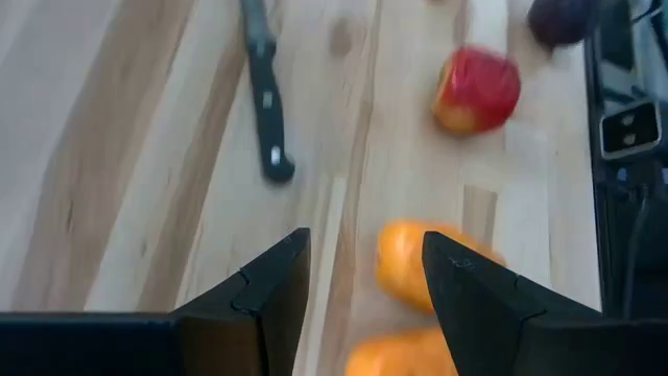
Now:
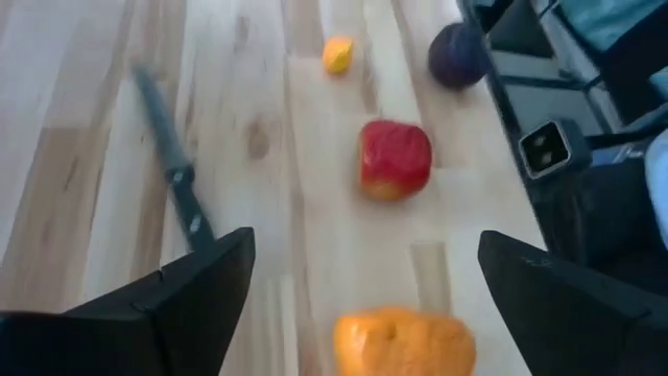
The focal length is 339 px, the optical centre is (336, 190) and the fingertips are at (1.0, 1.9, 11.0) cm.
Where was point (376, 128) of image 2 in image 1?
[472, 52]
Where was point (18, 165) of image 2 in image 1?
out of view
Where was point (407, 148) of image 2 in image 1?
[498, 80]
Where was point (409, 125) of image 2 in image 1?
[505, 59]
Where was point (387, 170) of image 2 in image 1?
[472, 97]
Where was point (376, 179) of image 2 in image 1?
[457, 103]
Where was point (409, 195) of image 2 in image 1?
[481, 133]
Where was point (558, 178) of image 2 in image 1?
[634, 162]
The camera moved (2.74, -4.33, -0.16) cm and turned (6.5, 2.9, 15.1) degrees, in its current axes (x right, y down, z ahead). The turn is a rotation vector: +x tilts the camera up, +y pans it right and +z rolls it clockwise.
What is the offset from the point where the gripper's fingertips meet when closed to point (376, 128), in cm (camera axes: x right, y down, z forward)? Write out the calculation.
In image 1: (472, 52)
Lens distortion: small
Corrected for the turn = (472, 52) rotated by (-6.5, -2.9, -15.1) degrees = (414, 70)
Shift in y = 70 - 128 = -58 px
Pixels from centre = 70 - 190 = -120 px
Depth = (focal length * move down - pixels from centre * move ahead) / shift = (339 * (-4.33) - (-120) * (-0.16)) / (-58) = (-1467.87 - 19.2) / (-58) = -1487.07 / (-58) = 25.6 cm
Right of the camera = (x - centre x) * depth / focal length = (376 - 336) * 25.6 / 339 = 3.0 cm
Down from the camera = (y - centre y) * depth / focal length = (128 - 190) * 25.6 / 339 = -4.7 cm
From the fingertips = (right, down, depth) - fingertips = (3.0, -4.7, 25.6) - (1.0, 1.9, 11.0) = (2.0, -6.6, 14.6) cm
If I closed now, would that point be between the fingertips? no
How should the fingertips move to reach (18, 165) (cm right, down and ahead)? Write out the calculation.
In image 1: out of view, so can't triangulate
Depth: about 22.8 cm
Right of the camera: about -21.7 cm
Down from the camera: about -1.7 cm
From the fingertips = (right, down, depth) - fingertips = (-21.7, -1.7, 22.8) - (1.0, 1.9, 11.0) = (-22.7, -3.6, 11.8) cm
If I closed now, would that point be between the fingertips? no
